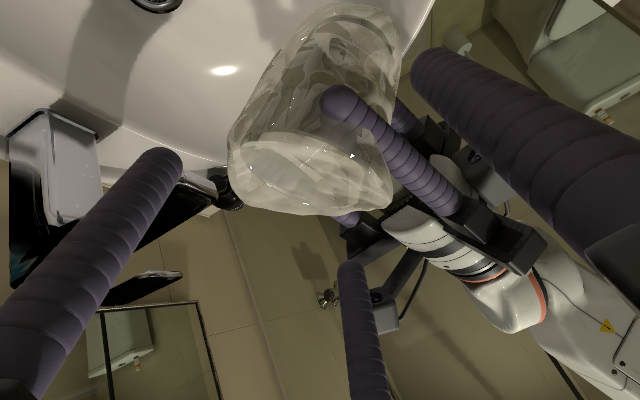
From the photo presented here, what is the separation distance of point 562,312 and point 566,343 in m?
0.026

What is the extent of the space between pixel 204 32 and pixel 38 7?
0.500ft

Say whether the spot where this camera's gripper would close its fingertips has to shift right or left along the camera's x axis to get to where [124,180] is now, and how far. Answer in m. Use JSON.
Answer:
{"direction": "left", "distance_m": 0.064}

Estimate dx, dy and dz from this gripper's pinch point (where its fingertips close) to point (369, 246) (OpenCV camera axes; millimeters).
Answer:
(43, 48, 92)

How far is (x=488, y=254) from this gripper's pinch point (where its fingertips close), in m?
0.102

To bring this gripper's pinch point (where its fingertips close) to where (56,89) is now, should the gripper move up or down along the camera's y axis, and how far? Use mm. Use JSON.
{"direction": "up", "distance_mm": 84}

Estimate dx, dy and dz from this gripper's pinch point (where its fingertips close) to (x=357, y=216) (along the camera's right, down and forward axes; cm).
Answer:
(3.1, 2.3, 7.9)

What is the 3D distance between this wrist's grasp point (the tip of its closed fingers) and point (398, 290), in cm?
11.5

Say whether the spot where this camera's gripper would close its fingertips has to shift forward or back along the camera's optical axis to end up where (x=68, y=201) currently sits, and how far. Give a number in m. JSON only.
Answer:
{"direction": "forward", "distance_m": 0.089}

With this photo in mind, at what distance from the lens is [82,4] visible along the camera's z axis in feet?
0.906

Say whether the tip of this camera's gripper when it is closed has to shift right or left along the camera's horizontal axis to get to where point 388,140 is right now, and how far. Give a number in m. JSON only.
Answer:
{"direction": "right", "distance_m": 0.034}

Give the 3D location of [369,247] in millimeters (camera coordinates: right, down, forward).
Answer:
(40, 38, 233)

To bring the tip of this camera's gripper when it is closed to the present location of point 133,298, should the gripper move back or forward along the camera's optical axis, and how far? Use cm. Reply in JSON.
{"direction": "forward", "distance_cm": 5.1}

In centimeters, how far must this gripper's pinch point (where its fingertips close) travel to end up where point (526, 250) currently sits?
11.2

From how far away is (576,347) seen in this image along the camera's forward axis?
0.229 meters

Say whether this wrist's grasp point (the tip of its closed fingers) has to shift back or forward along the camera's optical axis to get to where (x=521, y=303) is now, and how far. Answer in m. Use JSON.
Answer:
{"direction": "forward", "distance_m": 0.088}

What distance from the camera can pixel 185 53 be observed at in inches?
14.35

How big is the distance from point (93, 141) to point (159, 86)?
0.111 metres

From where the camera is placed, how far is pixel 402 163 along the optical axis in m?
0.135

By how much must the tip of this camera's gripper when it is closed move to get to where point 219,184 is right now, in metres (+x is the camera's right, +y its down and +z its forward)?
(-0.138, -0.011, 0.267)
